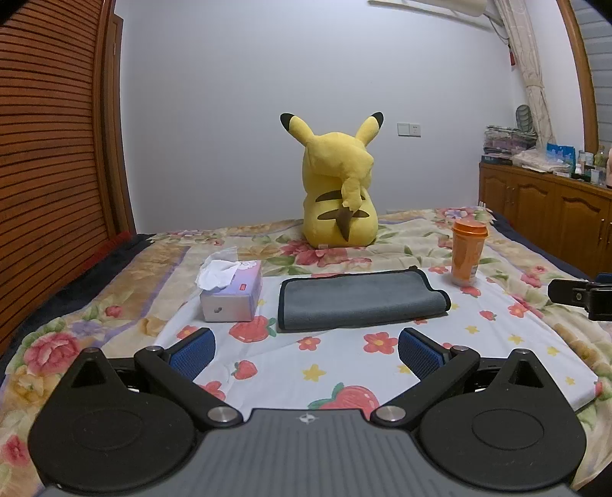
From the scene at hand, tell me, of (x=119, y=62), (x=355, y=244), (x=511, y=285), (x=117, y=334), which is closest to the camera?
(x=117, y=334)

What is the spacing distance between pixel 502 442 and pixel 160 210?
2.067 m

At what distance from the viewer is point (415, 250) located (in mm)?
803

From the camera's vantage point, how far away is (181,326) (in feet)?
1.504

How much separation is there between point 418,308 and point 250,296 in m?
0.282

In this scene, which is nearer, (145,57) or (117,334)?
(117,334)

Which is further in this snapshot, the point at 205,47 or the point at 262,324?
the point at 205,47

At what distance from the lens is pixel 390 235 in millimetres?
943

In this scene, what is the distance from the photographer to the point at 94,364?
0.233ft

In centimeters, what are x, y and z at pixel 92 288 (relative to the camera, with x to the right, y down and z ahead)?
(-53.8, 5.9, 55.7)

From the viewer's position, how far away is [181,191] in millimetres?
1725

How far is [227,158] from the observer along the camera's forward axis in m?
1.673

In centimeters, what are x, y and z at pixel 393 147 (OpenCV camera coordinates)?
(55.4, -77.2, 171.1)

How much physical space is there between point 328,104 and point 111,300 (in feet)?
5.320

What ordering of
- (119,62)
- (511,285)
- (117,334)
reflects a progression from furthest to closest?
(119,62)
(511,285)
(117,334)

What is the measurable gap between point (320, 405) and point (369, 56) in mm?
1956

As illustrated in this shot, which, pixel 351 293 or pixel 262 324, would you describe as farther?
pixel 351 293

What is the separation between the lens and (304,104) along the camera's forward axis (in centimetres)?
158.1

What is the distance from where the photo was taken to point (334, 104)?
1.592m

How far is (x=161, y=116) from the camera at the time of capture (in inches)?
59.60

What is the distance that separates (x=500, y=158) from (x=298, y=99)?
1.399 meters

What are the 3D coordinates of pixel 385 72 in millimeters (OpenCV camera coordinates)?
(501, -1262, 1511)

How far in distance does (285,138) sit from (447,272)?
1390 millimetres
